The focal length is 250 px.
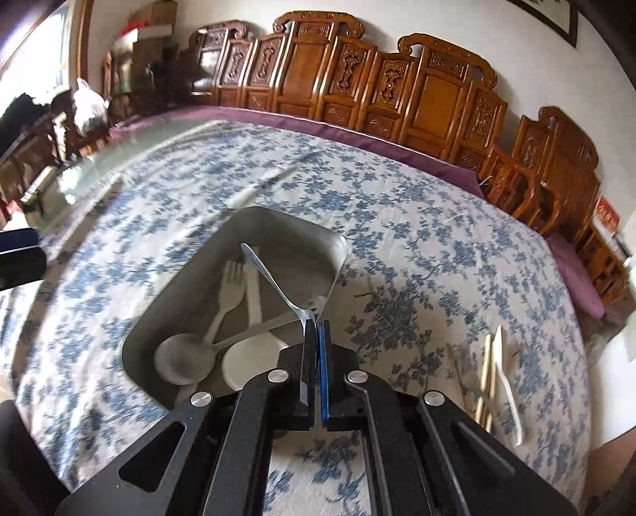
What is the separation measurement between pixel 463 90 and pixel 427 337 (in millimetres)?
1226

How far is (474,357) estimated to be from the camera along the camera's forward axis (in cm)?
22.4

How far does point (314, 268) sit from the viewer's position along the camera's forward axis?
0.883 ft

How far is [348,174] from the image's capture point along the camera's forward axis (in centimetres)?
45.5

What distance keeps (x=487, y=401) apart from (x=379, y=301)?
0.17 metres

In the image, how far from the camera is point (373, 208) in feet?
1.26

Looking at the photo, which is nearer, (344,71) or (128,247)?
(128,247)

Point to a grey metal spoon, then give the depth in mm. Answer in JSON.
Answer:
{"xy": [185, 357], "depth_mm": 166}

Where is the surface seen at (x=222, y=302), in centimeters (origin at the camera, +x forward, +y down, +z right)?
(22.1, 3.3, -9.0)

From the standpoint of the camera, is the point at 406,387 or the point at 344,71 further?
the point at 344,71

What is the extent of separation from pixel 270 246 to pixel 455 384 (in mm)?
255

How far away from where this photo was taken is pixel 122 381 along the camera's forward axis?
15.3 cm

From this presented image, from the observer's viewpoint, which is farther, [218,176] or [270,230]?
[218,176]

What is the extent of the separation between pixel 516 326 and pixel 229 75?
5.688 ft

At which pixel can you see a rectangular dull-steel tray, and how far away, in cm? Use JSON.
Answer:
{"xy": [191, 286], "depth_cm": 20.1}

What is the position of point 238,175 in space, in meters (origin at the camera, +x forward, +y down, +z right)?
(0.399, -0.165, -0.139)

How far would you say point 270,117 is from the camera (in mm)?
1049

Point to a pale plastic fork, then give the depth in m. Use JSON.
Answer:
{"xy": [229, 290], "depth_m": 0.227}

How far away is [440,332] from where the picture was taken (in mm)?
243

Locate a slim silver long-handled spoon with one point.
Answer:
(270, 278)

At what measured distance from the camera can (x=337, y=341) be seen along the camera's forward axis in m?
0.22
